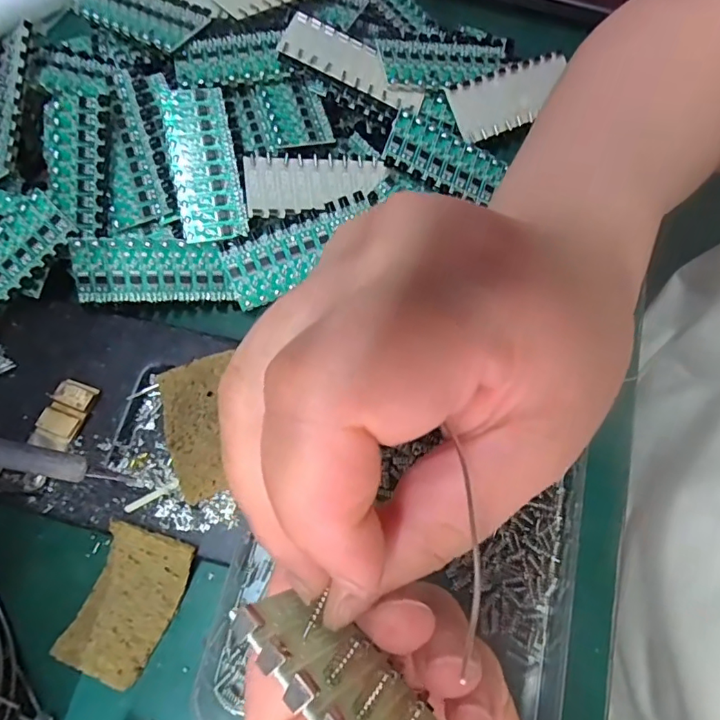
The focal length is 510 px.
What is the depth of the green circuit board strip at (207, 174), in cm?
25.0
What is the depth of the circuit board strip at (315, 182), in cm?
25.8
